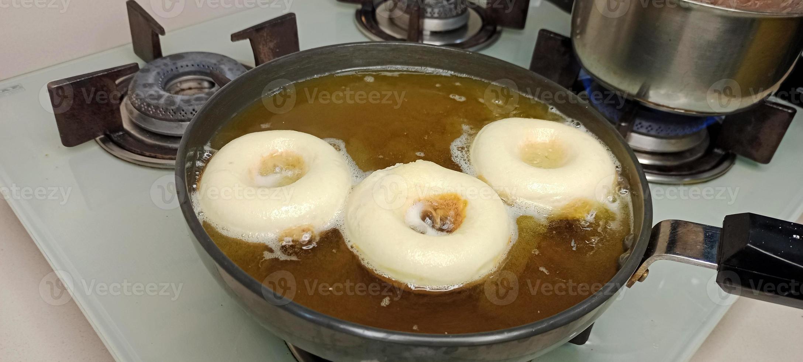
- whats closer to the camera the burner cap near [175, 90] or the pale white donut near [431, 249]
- The pale white donut.
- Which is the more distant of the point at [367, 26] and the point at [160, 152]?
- The point at [367, 26].
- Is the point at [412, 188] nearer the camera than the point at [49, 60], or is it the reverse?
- The point at [412, 188].
